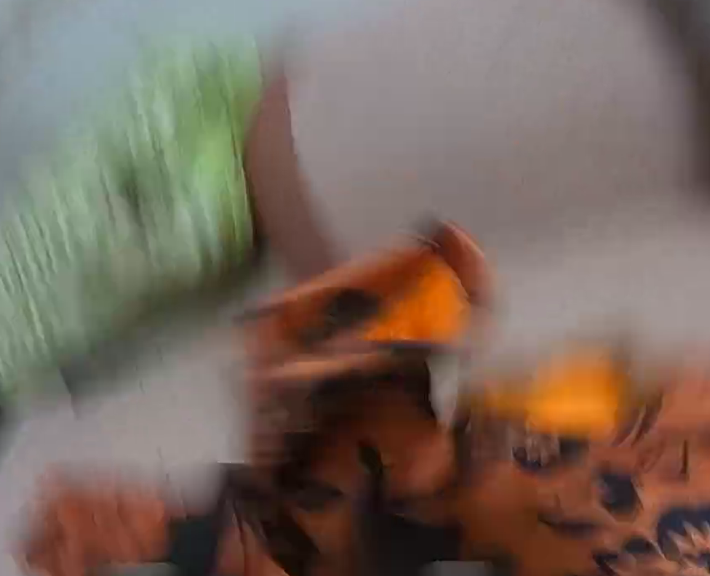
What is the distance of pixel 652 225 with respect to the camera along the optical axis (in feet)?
1.221

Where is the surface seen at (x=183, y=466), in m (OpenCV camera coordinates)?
(-0.150, 0.158, 0.423)

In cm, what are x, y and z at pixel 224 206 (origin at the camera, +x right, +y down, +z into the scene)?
(-12.8, -8.2, 50.2)

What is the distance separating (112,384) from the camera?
58.6 cm

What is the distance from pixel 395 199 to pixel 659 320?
0.790 feet

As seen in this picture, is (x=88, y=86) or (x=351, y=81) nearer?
(x=351, y=81)

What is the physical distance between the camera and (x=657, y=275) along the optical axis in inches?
13.73

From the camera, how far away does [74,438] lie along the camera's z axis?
0.534 meters

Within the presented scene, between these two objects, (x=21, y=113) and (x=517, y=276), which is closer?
(x=517, y=276)

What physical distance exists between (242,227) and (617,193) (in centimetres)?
35.4

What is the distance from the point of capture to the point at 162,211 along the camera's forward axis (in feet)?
1.525

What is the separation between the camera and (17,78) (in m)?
0.742

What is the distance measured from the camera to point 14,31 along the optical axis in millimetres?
680

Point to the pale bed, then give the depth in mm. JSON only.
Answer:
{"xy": [118, 445], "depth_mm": 487}

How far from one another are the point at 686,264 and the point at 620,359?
0.105m

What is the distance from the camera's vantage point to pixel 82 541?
1.292ft

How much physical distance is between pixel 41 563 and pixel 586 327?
540 millimetres

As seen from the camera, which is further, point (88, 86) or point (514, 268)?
point (88, 86)
